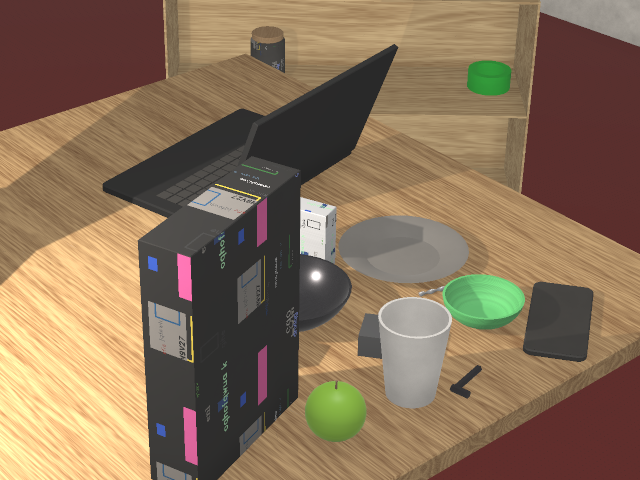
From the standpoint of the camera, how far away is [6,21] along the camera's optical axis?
15.432 feet

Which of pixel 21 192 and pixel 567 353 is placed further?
pixel 21 192

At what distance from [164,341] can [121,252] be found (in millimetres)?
496

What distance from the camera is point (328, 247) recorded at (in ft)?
5.814

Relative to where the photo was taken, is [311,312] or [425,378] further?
[311,312]

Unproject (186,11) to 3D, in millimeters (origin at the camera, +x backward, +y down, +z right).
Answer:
(-3638, -582, -340)

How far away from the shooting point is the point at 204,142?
2060 mm

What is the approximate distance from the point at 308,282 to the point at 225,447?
34.5 cm

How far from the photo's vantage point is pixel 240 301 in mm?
1382

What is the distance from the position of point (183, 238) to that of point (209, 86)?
3.221 ft

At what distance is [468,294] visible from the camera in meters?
1.727

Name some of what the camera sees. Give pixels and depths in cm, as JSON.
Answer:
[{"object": "bowl", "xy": [483, 301], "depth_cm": 172.6}, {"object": "box", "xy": [221, 320], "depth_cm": 135.9}]

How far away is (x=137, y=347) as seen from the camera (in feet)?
5.384

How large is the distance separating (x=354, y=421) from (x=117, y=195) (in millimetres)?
611

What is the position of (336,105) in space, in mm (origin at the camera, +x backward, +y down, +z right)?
(-1889, -178, 22)

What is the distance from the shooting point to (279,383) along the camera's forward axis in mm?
1512

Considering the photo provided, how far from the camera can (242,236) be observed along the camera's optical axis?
1349mm
